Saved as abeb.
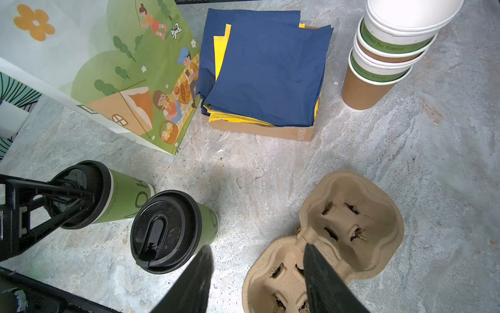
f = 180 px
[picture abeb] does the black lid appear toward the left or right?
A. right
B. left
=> B
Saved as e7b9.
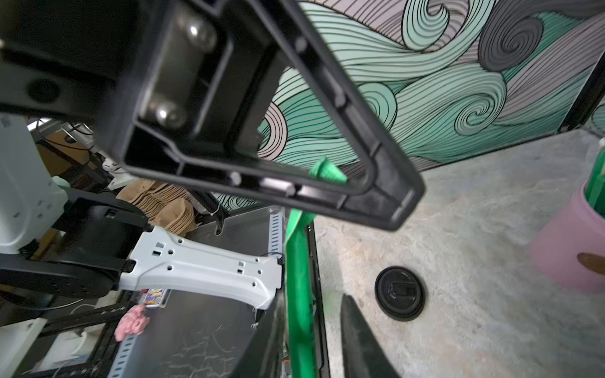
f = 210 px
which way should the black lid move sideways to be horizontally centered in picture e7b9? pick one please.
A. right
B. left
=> B
